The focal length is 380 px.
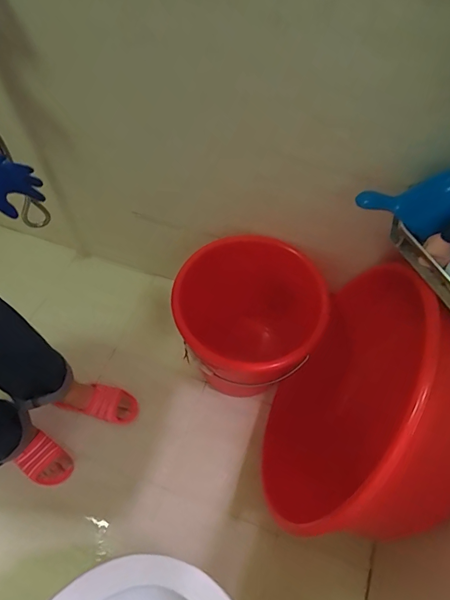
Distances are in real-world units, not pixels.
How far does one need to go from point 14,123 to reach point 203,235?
529mm

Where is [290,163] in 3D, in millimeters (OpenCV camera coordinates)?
(144, -299, 840)

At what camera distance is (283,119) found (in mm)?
758

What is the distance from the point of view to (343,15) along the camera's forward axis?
19.44 inches

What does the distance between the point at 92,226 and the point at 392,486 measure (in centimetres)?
100.1

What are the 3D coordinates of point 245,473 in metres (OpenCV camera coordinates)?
(0.054, 0.454, 1.004)

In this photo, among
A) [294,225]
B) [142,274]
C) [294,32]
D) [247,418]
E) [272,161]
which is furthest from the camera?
[142,274]

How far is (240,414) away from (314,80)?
816 mm

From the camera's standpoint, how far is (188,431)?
1.055 m

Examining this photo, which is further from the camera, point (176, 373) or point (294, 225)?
point (176, 373)

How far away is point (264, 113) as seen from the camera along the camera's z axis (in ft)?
2.508

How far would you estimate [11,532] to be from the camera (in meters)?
0.911

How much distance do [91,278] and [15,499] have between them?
66.0cm

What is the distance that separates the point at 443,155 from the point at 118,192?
0.754 m

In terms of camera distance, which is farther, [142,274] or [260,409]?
[142,274]

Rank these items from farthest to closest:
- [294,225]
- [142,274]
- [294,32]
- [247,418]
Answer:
[142,274] → [247,418] → [294,225] → [294,32]

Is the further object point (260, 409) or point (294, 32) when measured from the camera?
point (260, 409)

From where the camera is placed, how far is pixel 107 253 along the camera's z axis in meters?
1.230

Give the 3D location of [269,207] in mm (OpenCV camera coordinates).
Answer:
(109, -226, 940)

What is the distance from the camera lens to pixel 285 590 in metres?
0.864

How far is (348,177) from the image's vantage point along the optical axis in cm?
83.2

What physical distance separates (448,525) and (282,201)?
0.737m

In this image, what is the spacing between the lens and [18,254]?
1282 millimetres
